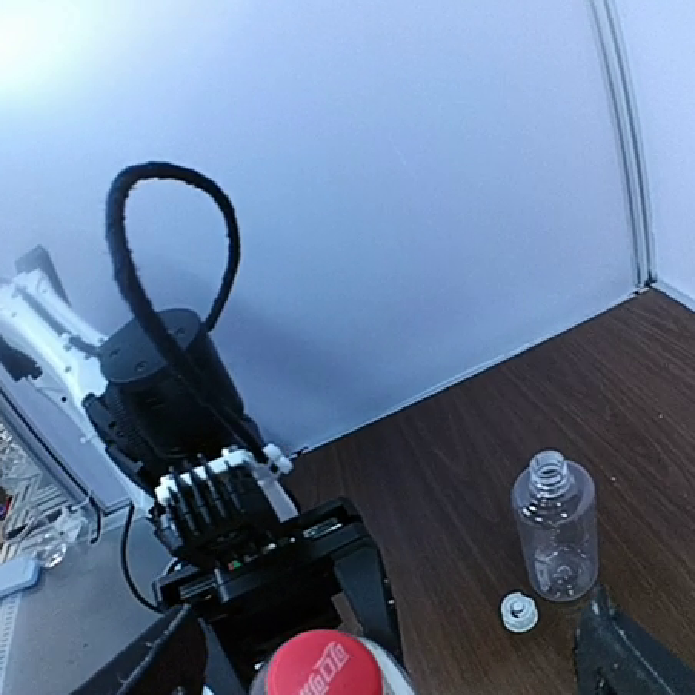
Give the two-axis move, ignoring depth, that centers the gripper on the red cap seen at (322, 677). 0.6in left, 1.1in down
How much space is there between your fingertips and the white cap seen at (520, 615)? about 15.6in
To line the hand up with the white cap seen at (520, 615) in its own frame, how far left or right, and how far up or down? 4.8in right, 11.6in down
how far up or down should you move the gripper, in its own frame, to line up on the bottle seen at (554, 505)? 6.3in down
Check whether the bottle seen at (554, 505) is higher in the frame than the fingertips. yes
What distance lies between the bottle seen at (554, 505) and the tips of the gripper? about 12.1in
